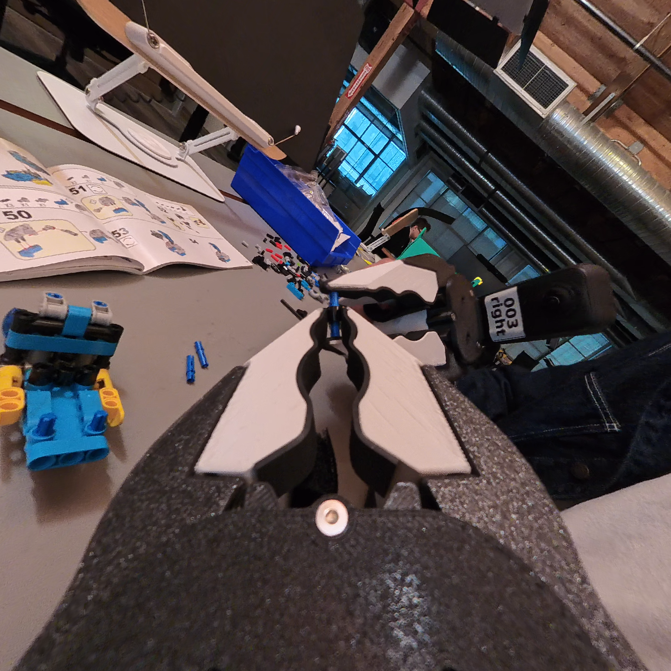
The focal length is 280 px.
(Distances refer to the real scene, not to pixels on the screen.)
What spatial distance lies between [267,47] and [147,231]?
0.35 meters

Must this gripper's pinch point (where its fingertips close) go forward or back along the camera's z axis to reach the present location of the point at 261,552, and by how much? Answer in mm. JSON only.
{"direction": "back", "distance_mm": 106}

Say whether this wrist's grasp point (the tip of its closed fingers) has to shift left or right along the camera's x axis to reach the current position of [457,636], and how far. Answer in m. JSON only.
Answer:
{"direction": "right", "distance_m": 0.017}

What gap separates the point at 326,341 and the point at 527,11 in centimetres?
91.1

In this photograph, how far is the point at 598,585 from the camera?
0.767ft

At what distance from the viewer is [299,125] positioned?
51.5cm

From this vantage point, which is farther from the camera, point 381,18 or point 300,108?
point 381,18

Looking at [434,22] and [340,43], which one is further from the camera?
[434,22]

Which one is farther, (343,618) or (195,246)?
(195,246)

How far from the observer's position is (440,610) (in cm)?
4.1

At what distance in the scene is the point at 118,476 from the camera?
13.8cm

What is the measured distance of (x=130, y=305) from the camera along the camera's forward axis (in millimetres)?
214

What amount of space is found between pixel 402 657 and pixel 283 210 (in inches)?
26.12

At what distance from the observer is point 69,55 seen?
1.60 meters

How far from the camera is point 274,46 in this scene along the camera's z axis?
0.41 meters

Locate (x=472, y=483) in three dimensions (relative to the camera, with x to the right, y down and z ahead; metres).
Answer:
(0.030, 0.032, 0.061)

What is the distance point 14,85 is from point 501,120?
574.9cm

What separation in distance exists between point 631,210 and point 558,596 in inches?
166.52

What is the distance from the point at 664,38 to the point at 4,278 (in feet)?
12.52

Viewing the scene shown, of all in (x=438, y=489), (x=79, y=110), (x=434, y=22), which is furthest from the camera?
(x=434, y=22)

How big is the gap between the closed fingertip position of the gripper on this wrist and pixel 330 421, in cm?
16.7

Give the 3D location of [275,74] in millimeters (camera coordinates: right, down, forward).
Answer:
(-92, -401, 433)

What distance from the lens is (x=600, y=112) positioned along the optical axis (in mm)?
2904

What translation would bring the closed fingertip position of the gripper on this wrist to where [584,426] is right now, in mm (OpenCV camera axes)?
(287, 120, 172)

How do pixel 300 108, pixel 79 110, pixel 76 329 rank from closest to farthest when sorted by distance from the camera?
pixel 76 329, pixel 79 110, pixel 300 108

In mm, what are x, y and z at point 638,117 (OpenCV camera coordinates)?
(3247, -2336, 3018)

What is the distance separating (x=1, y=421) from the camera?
0.11 metres
